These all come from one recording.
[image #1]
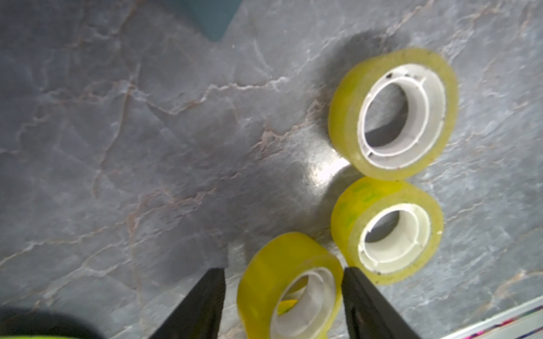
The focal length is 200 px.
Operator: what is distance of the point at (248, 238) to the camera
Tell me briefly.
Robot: 10.3 centimetres from the camera.
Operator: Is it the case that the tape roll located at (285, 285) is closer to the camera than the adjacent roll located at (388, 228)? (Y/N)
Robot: Y
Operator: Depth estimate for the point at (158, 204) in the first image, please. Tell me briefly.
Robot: It's about 9.2 centimetres away.
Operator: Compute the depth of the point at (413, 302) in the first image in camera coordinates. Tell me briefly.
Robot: About 13.2 centimetres.
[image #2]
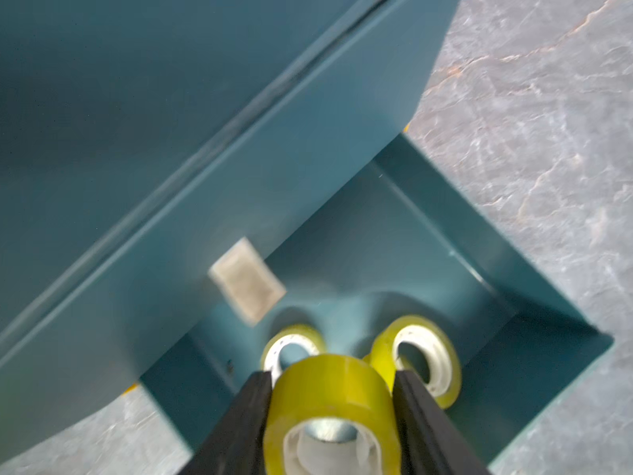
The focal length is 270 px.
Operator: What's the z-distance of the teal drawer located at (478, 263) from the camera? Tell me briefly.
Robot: Depth: 17.2 centimetres.
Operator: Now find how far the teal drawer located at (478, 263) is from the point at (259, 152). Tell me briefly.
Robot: Straight line: 16.7 centimetres.
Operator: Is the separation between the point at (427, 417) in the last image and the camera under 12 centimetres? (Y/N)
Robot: Y
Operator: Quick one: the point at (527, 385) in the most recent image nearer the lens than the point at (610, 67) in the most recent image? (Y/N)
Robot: Y
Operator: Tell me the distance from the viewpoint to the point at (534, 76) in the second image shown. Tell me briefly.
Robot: Approximately 19.0 centimetres.
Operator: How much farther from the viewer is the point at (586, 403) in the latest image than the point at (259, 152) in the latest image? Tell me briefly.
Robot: Around 10.2 centimetres deeper.
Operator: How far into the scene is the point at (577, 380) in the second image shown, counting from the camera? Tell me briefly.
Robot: Looks like 10.8 centimetres.
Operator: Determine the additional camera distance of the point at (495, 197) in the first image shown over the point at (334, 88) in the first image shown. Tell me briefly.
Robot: Depth difference is 2.8 centimetres.
